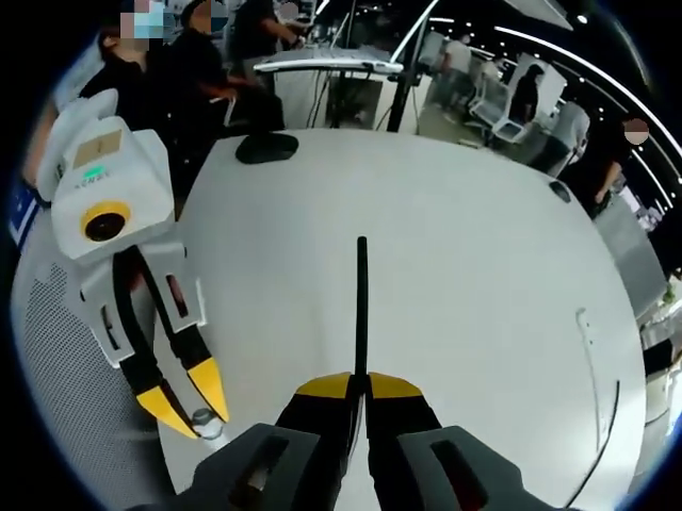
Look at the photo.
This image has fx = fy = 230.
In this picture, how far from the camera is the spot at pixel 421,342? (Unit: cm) 18.8cm.
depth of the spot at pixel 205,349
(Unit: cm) 10.7cm.
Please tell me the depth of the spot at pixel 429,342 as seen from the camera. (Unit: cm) 18.9cm.
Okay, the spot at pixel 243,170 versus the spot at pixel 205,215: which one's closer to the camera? The spot at pixel 205,215.
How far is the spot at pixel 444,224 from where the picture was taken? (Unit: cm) 27.6cm.
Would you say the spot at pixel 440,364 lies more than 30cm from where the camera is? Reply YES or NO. NO.
